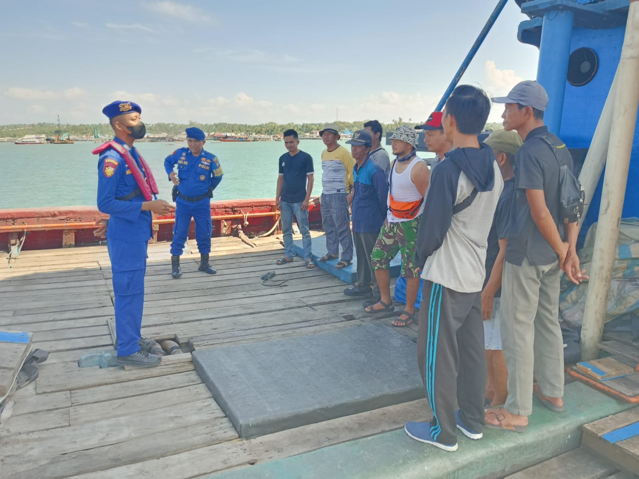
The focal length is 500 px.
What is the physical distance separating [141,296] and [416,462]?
216 centimetres

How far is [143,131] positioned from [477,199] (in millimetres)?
2347

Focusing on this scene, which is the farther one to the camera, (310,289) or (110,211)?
(310,289)

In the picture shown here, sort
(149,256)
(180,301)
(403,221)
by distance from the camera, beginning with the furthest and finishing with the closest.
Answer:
(149,256), (180,301), (403,221)

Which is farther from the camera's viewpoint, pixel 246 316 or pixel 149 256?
pixel 149 256

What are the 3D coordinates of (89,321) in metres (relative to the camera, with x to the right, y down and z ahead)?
(-2.01, 0.72, 4.38)

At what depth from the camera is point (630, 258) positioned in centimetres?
350

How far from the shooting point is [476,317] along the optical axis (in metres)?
2.38

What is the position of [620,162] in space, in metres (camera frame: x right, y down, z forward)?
(1.82, -0.46, 3.03)

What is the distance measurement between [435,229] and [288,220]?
172 inches

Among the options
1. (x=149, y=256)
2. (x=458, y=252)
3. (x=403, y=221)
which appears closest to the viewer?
(x=458, y=252)

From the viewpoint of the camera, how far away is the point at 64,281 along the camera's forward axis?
5.52 metres

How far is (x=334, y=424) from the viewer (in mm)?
2777

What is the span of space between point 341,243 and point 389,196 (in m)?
1.60

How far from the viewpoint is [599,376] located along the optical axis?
9.91ft

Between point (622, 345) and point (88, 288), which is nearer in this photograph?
point (622, 345)

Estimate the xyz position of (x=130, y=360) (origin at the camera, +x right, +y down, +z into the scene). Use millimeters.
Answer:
(-1283, 821, 3406)

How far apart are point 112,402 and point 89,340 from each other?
1163 millimetres

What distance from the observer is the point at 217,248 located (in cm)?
718

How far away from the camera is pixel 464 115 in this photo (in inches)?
87.6

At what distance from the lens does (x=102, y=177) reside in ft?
10.6

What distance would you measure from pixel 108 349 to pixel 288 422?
180 cm

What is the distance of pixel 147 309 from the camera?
469 cm
